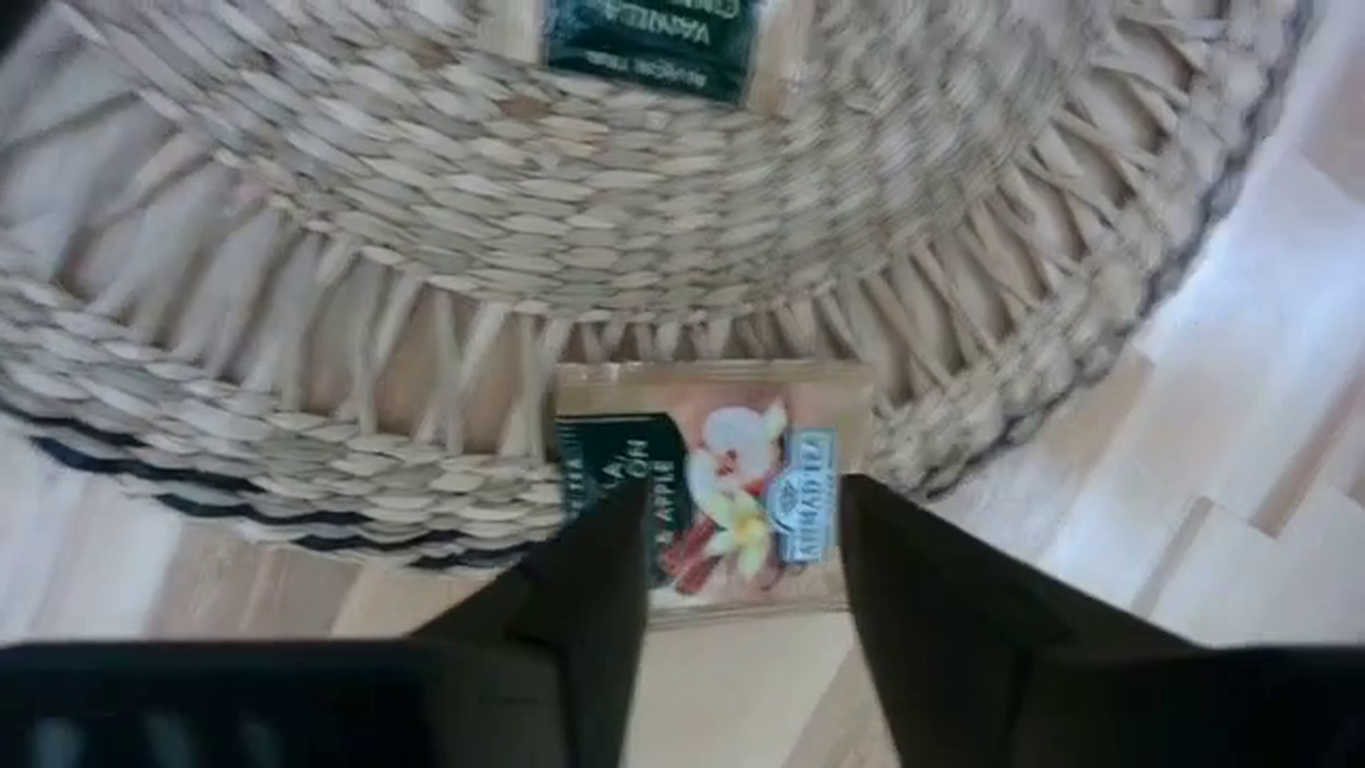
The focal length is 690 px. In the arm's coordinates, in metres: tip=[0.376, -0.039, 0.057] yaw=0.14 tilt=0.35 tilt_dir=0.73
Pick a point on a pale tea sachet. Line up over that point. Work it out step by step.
Pale tea sachet: pixel (711, 457)
Going straight down, the gripper lands at: (657, 435)
Error right in the image ~ 0.013 m
Error up in the image ~ -0.006 m
Image right, in the arm's axes = (cos(yaw), sin(yaw)) = (cos(0.14), sin(0.14)) = (0.990, 0.140)
Image up, in the arm's axes = (-sin(yaw), cos(yaw)) = (-0.140, 0.990)
Move = error right * image right + error up * image up = 0.013 * (0.990, 0.140) + (-0.006) * (-0.140, 0.990) = (0.014, -0.004) m
Target = tip + move = (0.376, -0.039) + (0.014, -0.004) = (0.390, -0.043) m
Distance to move = sqrt(0.014**2 + (-0.004)**2) = 0.015 m
Lined up before moving (within 0.02 m)? 0.015 < 0.02, so yes
